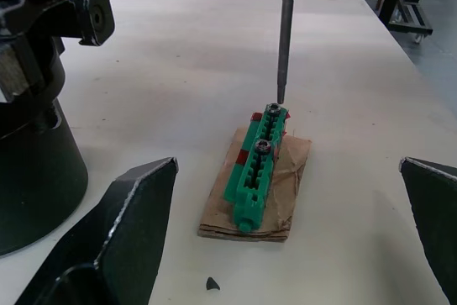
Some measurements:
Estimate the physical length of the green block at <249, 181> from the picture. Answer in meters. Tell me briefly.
At its longest, the green block at <249, 181> measures roughly 0.046 meters.

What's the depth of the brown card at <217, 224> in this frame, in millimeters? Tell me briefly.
From the lens, the brown card at <217, 224> is about 106 millimeters away.

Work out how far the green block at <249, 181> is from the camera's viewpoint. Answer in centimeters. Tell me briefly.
The green block at <249, 181> is at a depth of 10.7 centimeters.

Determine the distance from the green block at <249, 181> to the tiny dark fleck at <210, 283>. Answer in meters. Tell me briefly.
The green block at <249, 181> and the tiny dark fleck at <210, 283> are 0.032 meters apart.

